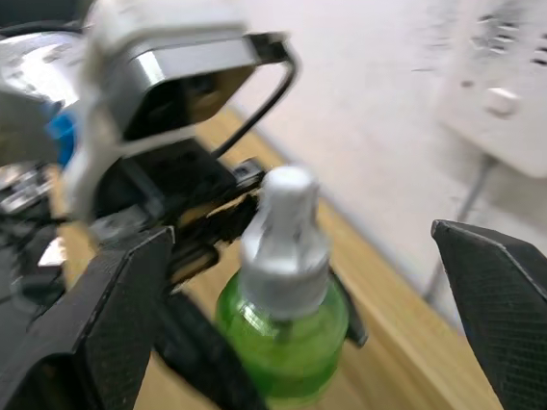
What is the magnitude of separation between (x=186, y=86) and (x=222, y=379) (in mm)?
88

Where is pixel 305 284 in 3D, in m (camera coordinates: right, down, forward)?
(0.009, 0.023, 0.109)

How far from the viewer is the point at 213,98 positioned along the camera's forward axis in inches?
4.83

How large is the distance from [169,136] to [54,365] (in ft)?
0.334

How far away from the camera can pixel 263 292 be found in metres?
0.113

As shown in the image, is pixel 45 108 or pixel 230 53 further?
pixel 45 108

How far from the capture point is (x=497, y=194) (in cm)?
26.5

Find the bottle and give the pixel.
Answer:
[286, 327]

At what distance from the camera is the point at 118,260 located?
0.077 metres

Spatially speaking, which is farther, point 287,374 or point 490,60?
point 490,60

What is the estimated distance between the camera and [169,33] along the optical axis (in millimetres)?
99

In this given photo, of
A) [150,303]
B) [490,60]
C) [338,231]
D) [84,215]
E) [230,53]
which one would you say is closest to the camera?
[150,303]

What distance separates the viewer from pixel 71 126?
166 millimetres

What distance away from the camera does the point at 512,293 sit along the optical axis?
2.84 inches

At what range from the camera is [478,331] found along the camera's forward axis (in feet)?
0.273

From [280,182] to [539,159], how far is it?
0.180 meters

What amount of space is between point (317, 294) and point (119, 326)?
0.207 ft

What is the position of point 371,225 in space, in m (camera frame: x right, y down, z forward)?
(0.104, 0.022, 0.402)
